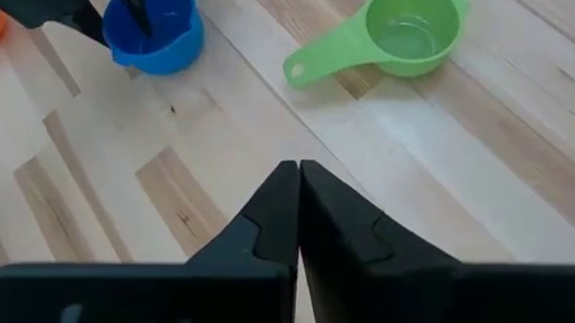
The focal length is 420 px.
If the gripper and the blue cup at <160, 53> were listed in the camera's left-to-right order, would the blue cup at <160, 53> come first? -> yes
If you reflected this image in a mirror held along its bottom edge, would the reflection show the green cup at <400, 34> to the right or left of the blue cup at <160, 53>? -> right
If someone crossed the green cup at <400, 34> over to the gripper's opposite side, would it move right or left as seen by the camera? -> left
